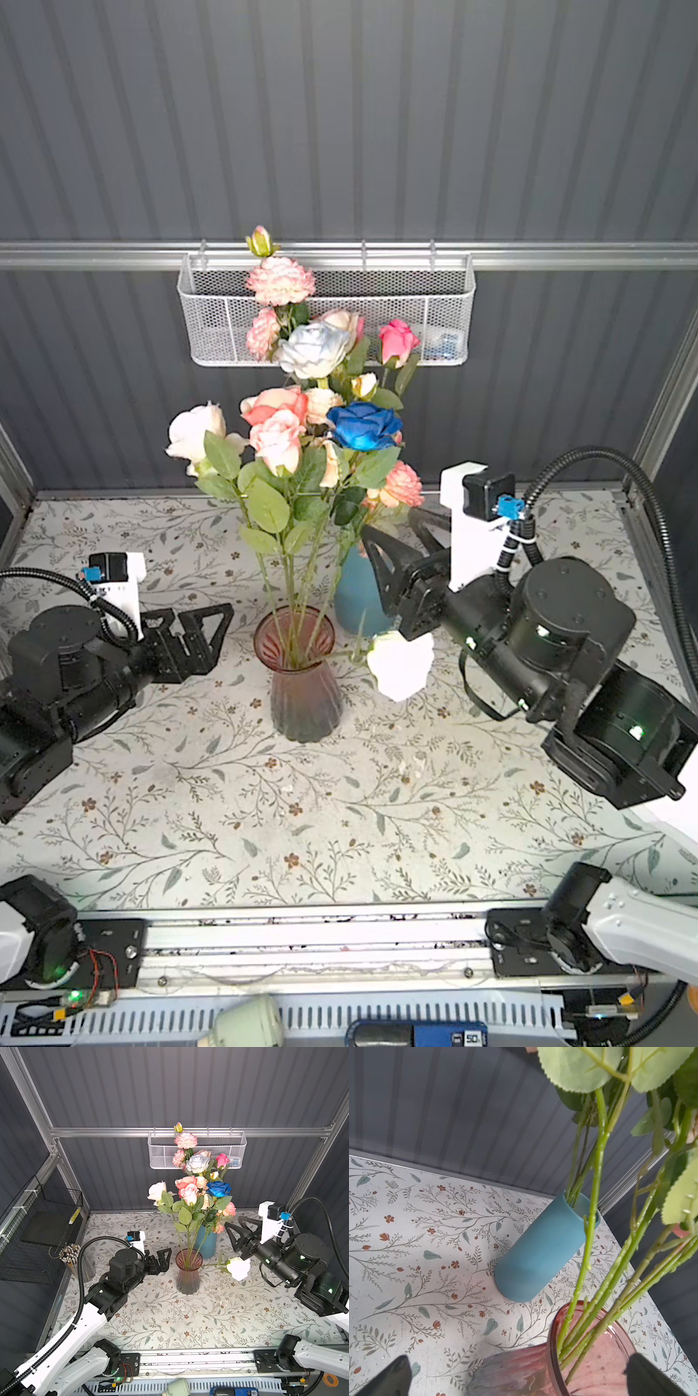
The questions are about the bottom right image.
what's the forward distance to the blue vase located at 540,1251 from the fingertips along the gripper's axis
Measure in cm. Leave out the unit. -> 23.7
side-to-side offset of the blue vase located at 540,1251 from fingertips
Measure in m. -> 0.035 right
